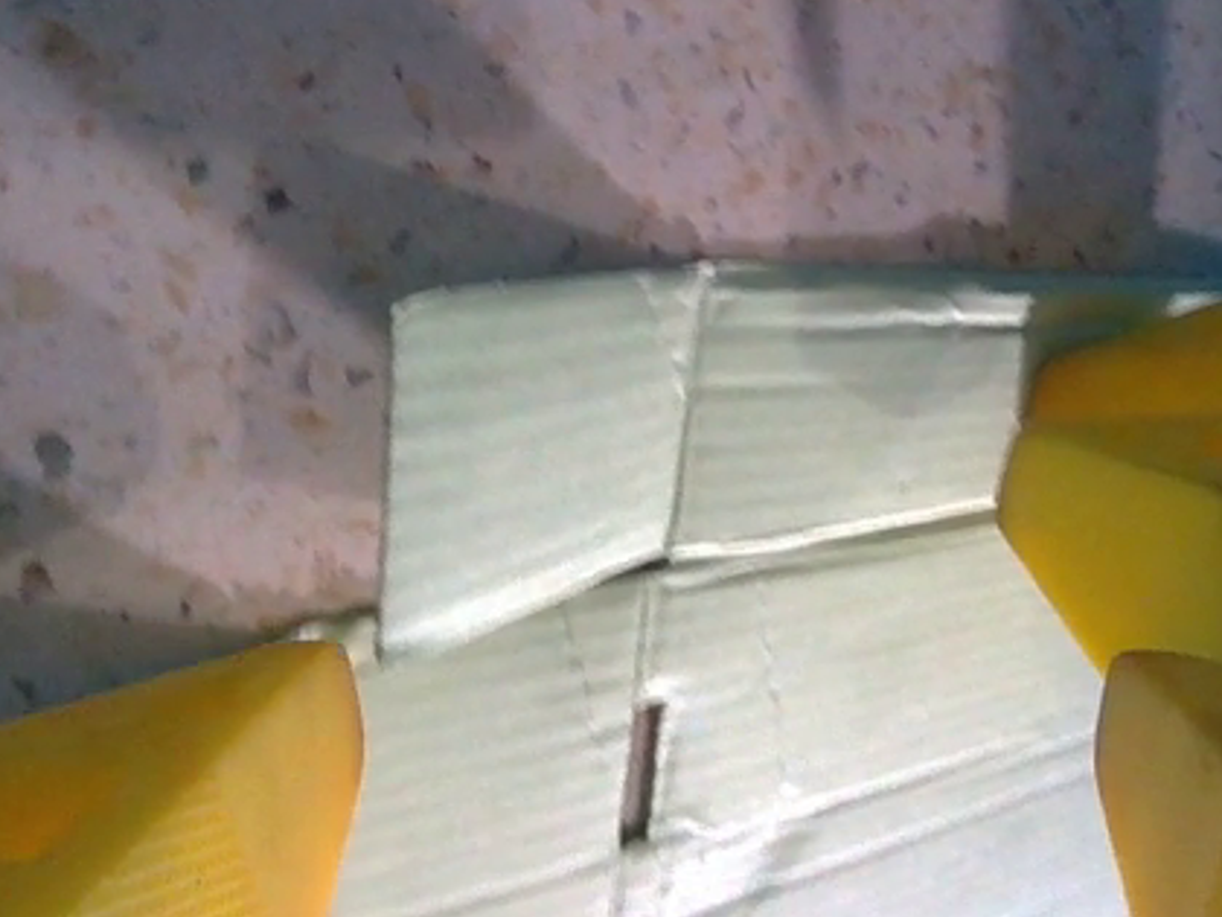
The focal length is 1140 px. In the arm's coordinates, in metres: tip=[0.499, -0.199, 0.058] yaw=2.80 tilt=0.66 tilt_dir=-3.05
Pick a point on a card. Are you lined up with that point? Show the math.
Card: pixel (711, 586)
Where the gripper would land if lowered vertically: (526, 546)
Gap right in the image ≈ 0.025 m
Gap up in the image ≈ -0.012 m
Image right, in the arm's axes = (cos(yaw), sin(yaw)) = (cos(2.80), sin(2.80)) = (-0.942, 0.335)
Image up, in the arm's axes = (-sin(yaw), cos(yaw)) = (-0.335, -0.942)
Move = gap right × image right + gap up × image up = 0.025 × (-0.942, 0.335) + (-0.012) × (-0.335, -0.942) = (-0.020, 0.020) m
Goal = tip + move = (0.499, -0.199) + (-0.020, 0.020) = (0.479, -0.179) m
Length of the move = √((-0.020)² + 0.020²) = 0.028 m
Lined up (within 0.02 m)? 0.028 ≥ 0.02, so no
